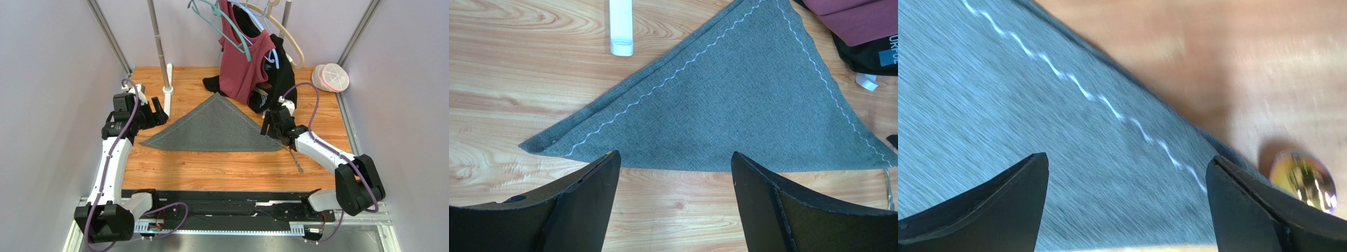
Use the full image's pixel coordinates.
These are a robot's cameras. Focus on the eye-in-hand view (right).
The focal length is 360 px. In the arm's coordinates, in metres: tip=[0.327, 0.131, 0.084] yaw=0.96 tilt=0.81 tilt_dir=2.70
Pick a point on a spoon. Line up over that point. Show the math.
Spoon: at (1302, 177)
Where the gripper would land: (1146, 141)
Error right in the image ≈ 0.084 m
Error up in the image ≈ -0.016 m
Image right, in the arm's axes = (cos(yaw), sin(yaw)) = (cos(0.96), sin(0.96)) = (0.574, 0.819)
Image up, in the arm's axes = (-sin(yaw), cos(yaw)) = (-0.819, 0.574)
Move = error right × image right + error up × image up = 0.084 × (0.574, 0.819) + (-0.016) × (-0.819, 0.574) = (0.061, 0.060) m
New position = tip + move = (0.327, 0.131) + (0.061, 0.060) = (0.388, 0.191) m
Length of the move = √(0.061² + 0.060²) = 0.086 m
Lined up before moving (within 0.02 m)? 0.086 ≥ 0.02, so no
